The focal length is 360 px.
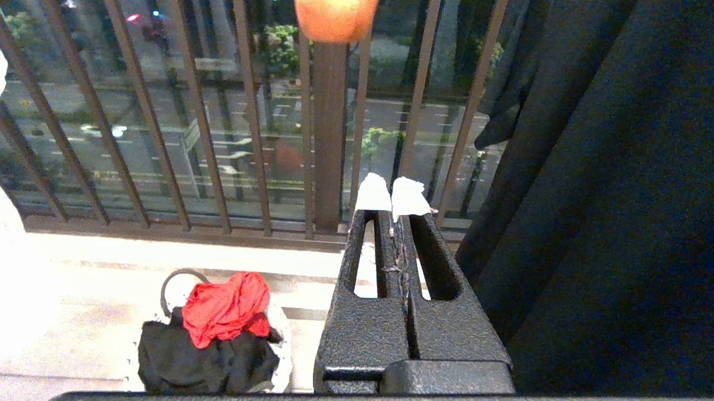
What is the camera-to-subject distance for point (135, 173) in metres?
1.067

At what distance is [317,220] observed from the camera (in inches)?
44.12

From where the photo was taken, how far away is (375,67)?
807 millimetres

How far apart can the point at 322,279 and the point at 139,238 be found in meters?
0.623

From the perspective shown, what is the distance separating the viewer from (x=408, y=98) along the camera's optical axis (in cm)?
85.4

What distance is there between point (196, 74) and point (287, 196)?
416 millimetres

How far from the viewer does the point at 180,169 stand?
1051 mm

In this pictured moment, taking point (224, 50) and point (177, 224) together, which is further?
point (177, 224)

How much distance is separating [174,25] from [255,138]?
31.0cm

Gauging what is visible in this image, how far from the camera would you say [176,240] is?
3.883 ft

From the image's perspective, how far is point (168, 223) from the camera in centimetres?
118.3

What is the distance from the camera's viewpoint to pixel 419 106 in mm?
863

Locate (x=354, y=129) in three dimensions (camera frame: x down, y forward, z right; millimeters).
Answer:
(-180, 923, -6)

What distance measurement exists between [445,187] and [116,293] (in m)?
1.190

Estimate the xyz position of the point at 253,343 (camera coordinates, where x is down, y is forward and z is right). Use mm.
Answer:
(349, 862, -248)

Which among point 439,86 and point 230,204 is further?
point 230,204

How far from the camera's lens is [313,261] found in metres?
1.136

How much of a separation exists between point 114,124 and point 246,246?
1.650 feet

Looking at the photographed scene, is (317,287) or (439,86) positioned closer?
(439,86)

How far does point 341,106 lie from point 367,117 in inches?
2.73

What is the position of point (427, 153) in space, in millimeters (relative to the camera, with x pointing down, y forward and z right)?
(-123, 953, 186)
